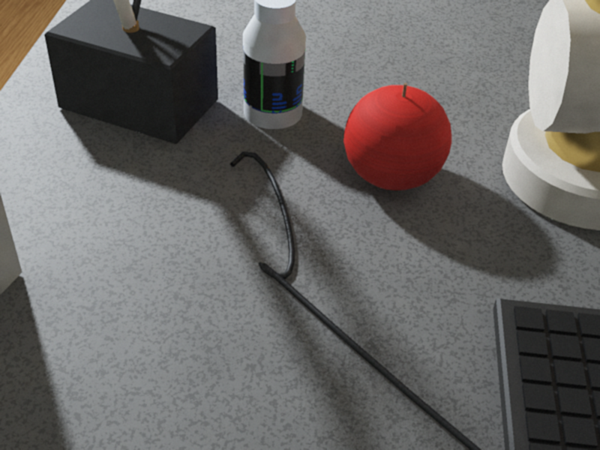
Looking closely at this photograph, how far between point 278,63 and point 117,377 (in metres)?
0.263

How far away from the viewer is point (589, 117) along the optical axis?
52.2 centimetres

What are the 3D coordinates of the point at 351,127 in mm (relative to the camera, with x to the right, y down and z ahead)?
(36, -68, 566)

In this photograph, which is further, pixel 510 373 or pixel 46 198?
pixel 46 198

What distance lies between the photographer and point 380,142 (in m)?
0.549

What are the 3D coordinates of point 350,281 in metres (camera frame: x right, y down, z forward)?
(0.032, 0.036, 0.525)

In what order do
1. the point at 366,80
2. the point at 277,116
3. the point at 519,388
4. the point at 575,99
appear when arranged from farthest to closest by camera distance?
the point at 366,80, the point at 277,116, the point at 575,99, the point at 519,388

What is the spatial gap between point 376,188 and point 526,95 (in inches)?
7.34

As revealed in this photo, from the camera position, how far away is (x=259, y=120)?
2.100 ft

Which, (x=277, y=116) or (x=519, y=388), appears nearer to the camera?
(x=519, y=388)

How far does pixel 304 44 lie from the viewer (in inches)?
24.02

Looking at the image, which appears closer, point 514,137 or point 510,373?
point 510,373

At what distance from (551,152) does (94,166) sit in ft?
1.079

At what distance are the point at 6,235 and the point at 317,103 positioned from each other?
0.283m

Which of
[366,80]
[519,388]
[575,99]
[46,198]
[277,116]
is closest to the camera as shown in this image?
[519,388]

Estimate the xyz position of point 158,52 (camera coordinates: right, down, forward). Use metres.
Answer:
(-0.102, -0.125, 0.590)

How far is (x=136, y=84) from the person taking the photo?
0.599m

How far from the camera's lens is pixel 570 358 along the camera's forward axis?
1.530 feet

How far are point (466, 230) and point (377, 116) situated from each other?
0.329 feet

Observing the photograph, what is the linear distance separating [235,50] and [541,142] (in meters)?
0.287

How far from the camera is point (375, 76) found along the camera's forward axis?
706 millimetres

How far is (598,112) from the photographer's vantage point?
1.701 ft

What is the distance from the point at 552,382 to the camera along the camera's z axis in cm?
45.5
